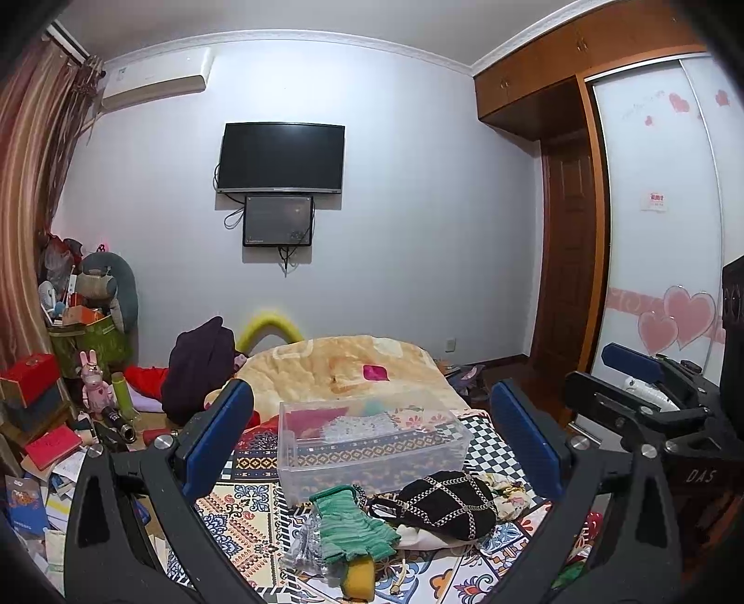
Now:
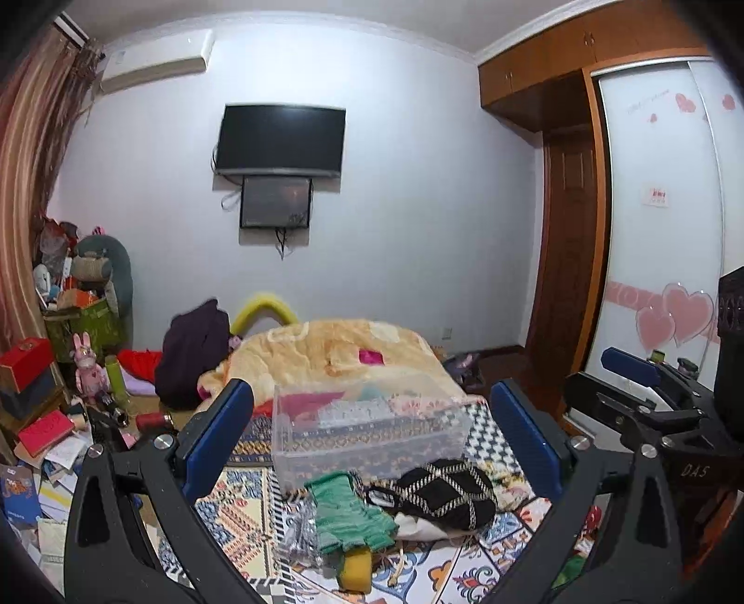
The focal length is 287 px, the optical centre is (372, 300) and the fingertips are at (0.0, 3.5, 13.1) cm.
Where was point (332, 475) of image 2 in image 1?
[336, 489]
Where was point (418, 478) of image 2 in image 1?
[419, 490]
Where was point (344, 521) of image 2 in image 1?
[347, 531]
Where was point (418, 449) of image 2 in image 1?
[420, 462]
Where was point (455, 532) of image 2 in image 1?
[456, 542]
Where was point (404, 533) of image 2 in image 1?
[406, 543]
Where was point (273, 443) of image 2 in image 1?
[279, 459]
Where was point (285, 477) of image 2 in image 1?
[290, 491]
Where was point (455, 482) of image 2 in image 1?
[456, 493]
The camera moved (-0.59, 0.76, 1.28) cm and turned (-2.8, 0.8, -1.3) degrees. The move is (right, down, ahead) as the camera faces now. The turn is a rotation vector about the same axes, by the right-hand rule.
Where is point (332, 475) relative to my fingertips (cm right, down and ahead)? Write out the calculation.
In image 1: (336, 489)
Lens distortion: too large to triangulate
Depth by eye ≈ 28.2 cm
Right of the camera ≈ -4.6 cm
Down from the camera ≈ 20.1 cm
From the fingertips = (right, down, depth) - fingertips = (-4.6, 20.1, 28.2) - (0.0, 3.5, 13.1) = (-4.6, 16.6, 15.1) cm
Between the fingers? no
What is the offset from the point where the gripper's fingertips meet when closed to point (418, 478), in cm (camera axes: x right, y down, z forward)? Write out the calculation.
In image 1: (419, 490)
Lens distortion: too large to triangulate
Depth by eye ≈ 27.8 cm
Right of the camera ≈ 5.2 cm
Down from the camera ≈ 20.3 cm
From the fingertips = (right, down, depth) - fingertips = (5.2, 20.3, 27.8) - (0.0, 3.5, 13.1) = (5.2, 16.8, 14.7) cm
Between the fingers? no
